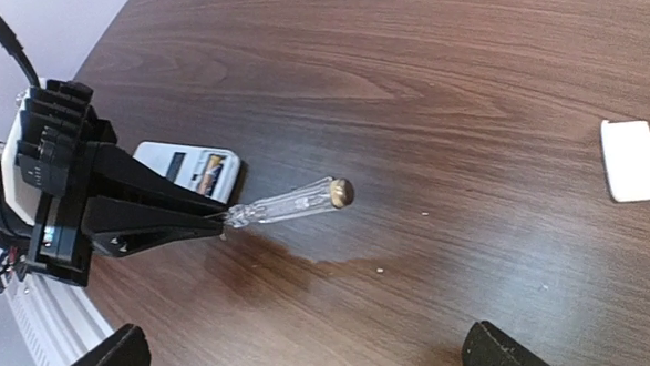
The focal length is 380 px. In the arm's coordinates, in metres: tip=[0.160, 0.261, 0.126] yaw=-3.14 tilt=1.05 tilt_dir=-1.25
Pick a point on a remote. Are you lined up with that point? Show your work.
Remote: pixel (190, 169)
Where the gripper would land if lowered straight down: (411, 350)
Gap right in the image ≈ -0.158 m
Gap up in the image ≈ 0.143 m
Image right, in the arm's axes = (cos(yaw), sin(yaw)) = (cos(-3.14), sin(-3.14)) = (-1.000, -0.002)
Image up, in the arm's axes = (-sin(yaw), cos(yaw)) = (0.002, -1.000)
Move = gap right × image right + gap up × image up = -0.158 × (-1.000, -0.002) + 0.143 × (0.002, -1.000) = (0.158, -0.143) m
Target = tip + move = (0.160, 0.261) + (0.158, -0.143) = (0.318, 0.118) m
Distance to move = √(0.158² + (-0.143)²) = 0.213 m
Lined up (within 0.02 m)? 0.213 ≥ 0.02, so no
